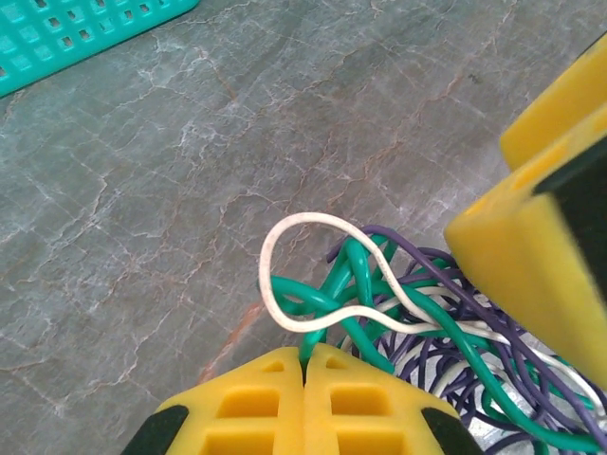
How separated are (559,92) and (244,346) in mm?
143

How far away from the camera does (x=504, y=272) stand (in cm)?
6.5

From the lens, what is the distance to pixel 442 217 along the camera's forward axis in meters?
0.186

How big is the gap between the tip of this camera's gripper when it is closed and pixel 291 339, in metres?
0.069

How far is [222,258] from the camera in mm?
170

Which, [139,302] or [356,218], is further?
[356,218]

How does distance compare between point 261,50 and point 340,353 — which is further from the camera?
point 261,50

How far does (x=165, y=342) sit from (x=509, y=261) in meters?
0.139

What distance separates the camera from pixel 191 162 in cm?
18.4

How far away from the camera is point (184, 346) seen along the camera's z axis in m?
0.157

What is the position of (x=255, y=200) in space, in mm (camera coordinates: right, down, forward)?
(-21, -13, 180)

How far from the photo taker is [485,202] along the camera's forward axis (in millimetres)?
72

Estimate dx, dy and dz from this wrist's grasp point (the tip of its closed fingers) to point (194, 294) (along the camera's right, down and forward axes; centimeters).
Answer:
(-4.7, -0.6, 7.0)

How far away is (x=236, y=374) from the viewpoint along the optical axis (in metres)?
0.076

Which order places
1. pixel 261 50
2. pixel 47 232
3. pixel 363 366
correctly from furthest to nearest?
pixel 261 50 > pixel 47 232 > pixel 363 366

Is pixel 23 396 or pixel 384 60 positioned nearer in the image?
pixel 23 396

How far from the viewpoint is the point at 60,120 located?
0.185m

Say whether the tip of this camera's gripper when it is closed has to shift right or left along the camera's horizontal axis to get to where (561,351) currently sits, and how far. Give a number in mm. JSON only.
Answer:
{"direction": "right", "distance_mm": 41}

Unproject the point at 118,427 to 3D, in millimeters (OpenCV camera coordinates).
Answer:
(-71, 78, 145)

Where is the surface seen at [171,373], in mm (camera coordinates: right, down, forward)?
(-53, 60, 153)

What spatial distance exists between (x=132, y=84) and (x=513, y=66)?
21.9 centimetres

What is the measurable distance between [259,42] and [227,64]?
0.080 feet

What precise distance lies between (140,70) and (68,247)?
0.100m

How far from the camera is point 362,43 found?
0.217m

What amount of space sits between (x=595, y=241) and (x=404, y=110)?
173 millimetres

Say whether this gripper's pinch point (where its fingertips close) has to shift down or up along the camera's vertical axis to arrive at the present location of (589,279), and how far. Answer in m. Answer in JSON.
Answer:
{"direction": "up", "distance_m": 0.028}

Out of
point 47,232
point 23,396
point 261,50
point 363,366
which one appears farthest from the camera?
point 261,50
